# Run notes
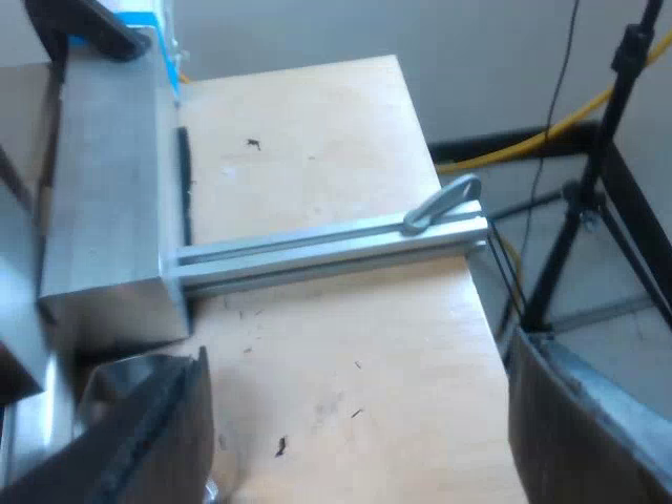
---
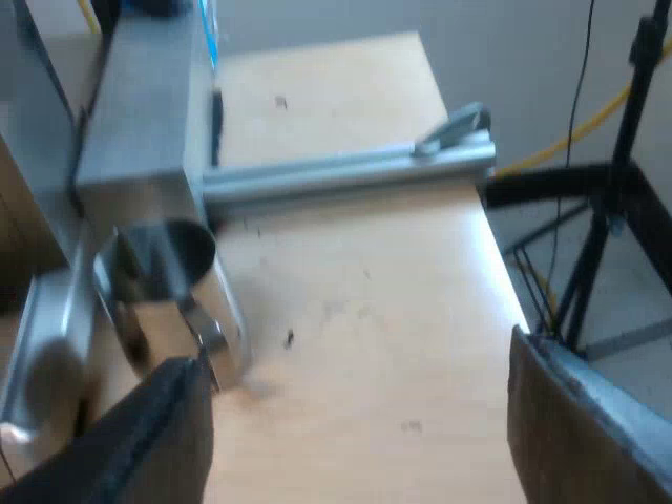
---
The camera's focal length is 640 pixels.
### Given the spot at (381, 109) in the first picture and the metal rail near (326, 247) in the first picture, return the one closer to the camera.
The metal rail near (326, 247) in the first picture.

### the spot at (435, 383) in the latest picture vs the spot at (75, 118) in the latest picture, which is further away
The spot at (75, 118) in the latest picture.

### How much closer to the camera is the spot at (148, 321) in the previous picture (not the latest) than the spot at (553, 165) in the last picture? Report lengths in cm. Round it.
114 cm.

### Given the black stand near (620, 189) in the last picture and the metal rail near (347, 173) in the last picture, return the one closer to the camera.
The metal rail.

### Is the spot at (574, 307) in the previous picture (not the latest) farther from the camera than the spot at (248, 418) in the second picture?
Yes.

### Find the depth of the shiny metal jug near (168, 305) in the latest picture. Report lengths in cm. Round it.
35 cm.

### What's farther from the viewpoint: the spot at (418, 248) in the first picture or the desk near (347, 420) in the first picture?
The spot at (418, 248) in the first picture.

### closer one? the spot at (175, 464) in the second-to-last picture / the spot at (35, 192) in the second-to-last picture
The spot at (175, 464) in the second-to-last picture.

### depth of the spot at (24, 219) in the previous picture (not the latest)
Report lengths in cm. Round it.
42 cm.

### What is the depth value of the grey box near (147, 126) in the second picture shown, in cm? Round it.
49 cm.

